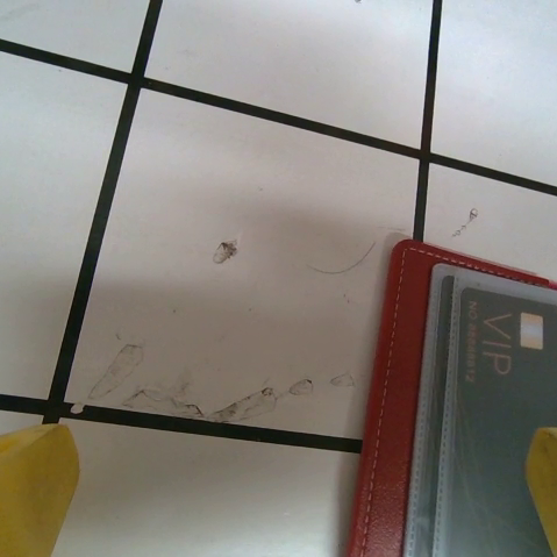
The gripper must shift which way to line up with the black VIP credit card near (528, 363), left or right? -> right
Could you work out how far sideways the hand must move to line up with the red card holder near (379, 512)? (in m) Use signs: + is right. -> 0.023
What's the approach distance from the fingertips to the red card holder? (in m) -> 0.020
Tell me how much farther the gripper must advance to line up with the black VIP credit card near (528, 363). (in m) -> 0.051
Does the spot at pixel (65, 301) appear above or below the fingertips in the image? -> above
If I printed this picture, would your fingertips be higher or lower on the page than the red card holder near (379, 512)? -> higher
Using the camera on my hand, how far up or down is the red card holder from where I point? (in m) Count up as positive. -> -0.046
